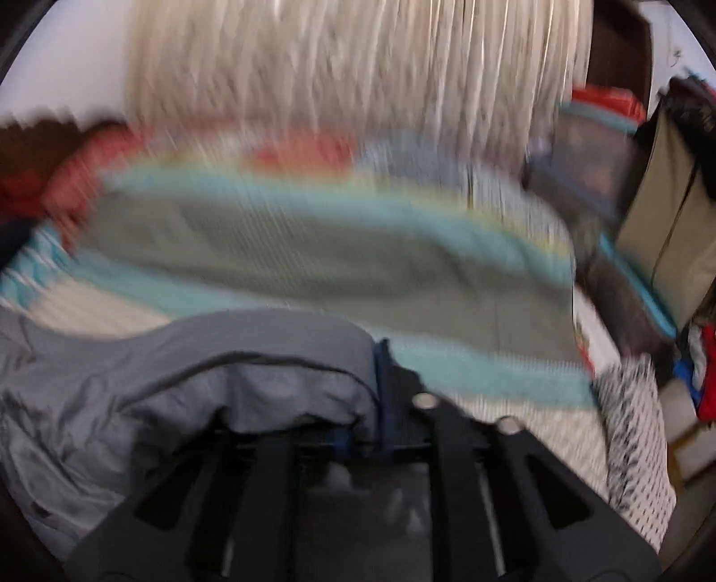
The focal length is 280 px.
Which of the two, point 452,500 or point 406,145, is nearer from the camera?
point 452,500

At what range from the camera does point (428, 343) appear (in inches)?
18.22

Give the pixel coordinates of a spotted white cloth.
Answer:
(635,425)

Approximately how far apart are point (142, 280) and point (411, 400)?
0.68 metres

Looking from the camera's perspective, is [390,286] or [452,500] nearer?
[452,500]

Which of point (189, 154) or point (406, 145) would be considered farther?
point (406, 145)

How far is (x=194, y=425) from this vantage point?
2.41 inches

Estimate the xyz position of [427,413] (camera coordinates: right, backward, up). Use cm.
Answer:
(1.9, -7.5, -3.9)

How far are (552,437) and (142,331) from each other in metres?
0.75

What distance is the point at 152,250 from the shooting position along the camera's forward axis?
52.4cm

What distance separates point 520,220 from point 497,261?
0.459 feet

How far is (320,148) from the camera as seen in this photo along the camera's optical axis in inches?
27.58

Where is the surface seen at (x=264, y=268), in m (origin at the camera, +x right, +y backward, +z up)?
(-0.201, -0.542, 0.031)

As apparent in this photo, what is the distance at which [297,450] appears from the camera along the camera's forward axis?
0.07 m

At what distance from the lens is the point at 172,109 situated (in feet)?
3.06

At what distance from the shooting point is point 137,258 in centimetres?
51.6

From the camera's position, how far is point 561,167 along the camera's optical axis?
829 millimetres

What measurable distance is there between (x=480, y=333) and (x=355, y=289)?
0.26 m

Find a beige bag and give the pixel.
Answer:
(666, 224)
